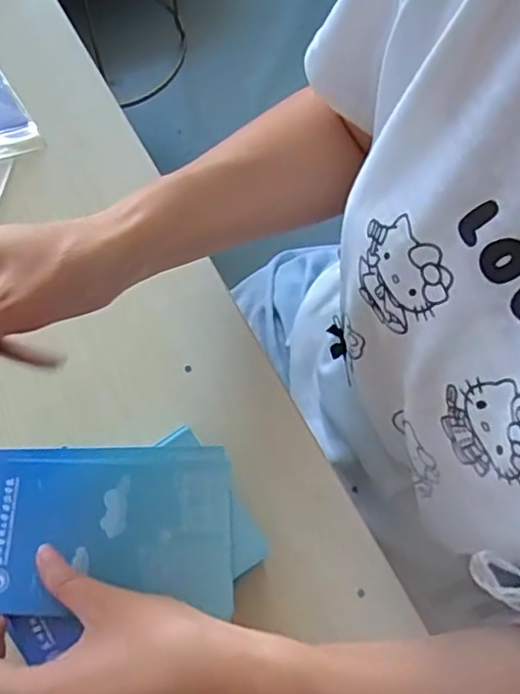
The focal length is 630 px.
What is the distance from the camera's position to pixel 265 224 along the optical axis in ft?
1.27

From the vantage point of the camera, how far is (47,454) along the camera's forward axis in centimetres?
35.6

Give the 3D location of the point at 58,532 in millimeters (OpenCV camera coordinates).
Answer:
(-112, 102, 343)

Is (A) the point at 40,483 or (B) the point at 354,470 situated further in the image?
(B) the point at 354,470

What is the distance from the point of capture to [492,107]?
238 millimetres

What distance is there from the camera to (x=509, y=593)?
0.28m

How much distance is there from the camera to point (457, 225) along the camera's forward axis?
266 mm

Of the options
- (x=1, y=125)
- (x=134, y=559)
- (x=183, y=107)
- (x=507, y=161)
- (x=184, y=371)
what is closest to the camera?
(x=507, y=161)

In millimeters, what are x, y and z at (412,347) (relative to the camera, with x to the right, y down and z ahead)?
(70, 0, 312)

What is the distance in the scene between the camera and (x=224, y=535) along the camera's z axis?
1.147 feet

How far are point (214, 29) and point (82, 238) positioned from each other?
1.42 metres

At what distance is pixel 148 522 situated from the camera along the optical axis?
13.70 inches

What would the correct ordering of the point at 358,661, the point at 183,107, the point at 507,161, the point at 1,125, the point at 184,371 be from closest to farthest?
the point at 507,161, the point at 358,661, the point at 184,371, the point at 1,125, the point at 183,107

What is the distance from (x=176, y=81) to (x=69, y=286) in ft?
4.38

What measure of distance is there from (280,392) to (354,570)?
111 mm

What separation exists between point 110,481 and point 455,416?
0.606 feet

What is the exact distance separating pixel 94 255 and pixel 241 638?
183mm

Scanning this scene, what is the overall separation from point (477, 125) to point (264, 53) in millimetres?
1498

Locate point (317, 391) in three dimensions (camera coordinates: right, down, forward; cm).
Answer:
(4.3, 3.4, 50.9)

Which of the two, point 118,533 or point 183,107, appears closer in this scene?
point 118,533

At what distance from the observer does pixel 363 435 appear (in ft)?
1.49

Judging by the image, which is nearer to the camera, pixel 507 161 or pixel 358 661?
pixel 507 161

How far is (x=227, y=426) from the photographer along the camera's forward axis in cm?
40.2
